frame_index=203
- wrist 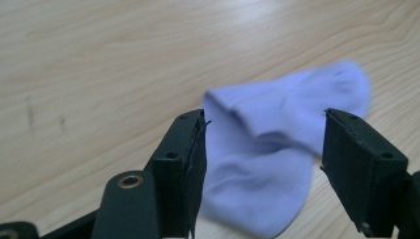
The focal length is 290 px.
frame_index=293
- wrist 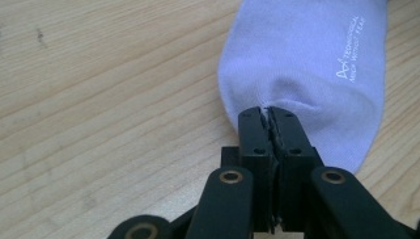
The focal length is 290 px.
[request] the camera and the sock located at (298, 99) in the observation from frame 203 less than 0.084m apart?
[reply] No.
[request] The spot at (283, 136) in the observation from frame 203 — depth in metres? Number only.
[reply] 0.178
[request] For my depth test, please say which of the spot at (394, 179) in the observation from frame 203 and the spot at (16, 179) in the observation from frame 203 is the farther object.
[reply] spot at (16, 179) in the observation from frame 203
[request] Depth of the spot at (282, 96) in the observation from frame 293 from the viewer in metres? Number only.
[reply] 0.110
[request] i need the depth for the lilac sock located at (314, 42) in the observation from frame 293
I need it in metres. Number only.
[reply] 0.133
